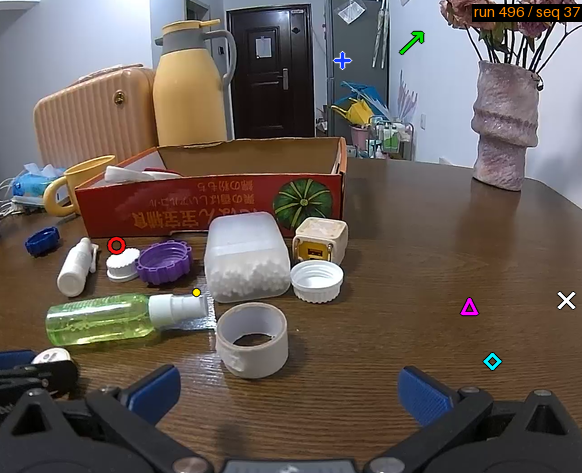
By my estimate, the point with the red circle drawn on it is 0.36 metres from the camera.
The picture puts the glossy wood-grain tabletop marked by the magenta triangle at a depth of 0.24 metres.
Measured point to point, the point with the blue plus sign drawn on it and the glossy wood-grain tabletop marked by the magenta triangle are 3.00 metres apart.
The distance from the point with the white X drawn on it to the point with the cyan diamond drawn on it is 0.14 metres.
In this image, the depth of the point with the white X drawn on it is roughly 0.24 metres.
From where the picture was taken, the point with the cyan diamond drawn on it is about 0.19 metres away.
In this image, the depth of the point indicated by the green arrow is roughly 1.63 metres.
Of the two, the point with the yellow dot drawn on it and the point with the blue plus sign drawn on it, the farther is the point with the blue plus sign drawn on it.
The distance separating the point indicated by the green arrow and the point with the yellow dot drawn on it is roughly 2.06 metres.
